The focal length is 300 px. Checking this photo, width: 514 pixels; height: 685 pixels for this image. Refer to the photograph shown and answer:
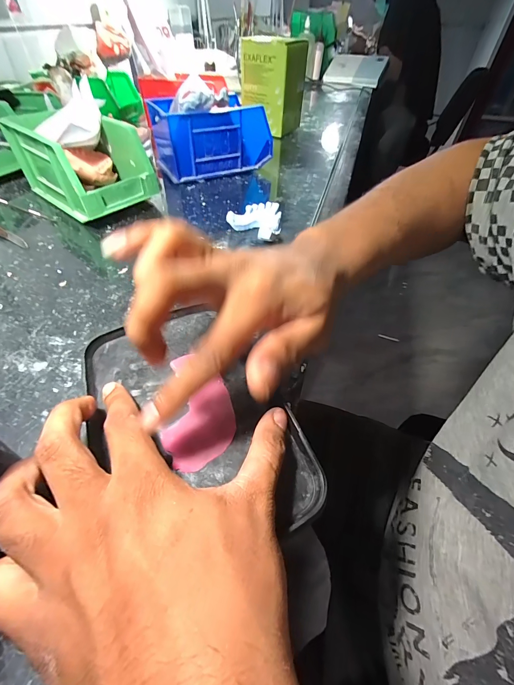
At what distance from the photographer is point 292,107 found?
0.65 m

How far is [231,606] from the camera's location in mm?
101

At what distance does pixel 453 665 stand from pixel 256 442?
0.20 metres

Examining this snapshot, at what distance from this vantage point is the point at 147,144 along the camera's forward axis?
0.49 m

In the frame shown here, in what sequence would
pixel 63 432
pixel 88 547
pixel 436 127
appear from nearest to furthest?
pixel 88 547 → pixel 63 432 → pixel 436 127

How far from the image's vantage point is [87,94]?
0.36 meters

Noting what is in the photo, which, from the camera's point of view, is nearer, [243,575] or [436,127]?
[243,575]

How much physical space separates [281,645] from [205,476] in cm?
8.5

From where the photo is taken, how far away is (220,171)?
47.8cm

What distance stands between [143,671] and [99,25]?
39.85 inches

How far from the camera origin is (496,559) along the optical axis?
0.20m

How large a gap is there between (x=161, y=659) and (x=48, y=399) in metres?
0.17

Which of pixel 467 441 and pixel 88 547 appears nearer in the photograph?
pixel 88 547

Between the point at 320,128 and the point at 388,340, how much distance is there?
0.91 metres

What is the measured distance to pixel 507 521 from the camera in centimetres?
21.2

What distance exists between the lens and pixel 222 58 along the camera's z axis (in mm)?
1046

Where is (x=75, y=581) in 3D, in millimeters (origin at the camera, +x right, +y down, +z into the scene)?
(-69, 91, 114)

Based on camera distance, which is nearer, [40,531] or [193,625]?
[193,625]

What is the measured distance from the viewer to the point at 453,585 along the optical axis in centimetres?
21.8

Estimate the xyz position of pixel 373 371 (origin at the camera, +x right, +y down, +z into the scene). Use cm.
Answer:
(46.8, 11.5, 119.8)

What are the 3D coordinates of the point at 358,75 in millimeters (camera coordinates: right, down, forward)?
(377, -991, 1109)

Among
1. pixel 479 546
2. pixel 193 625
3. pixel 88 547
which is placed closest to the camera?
pixel 193 625

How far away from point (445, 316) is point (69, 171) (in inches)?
59.24
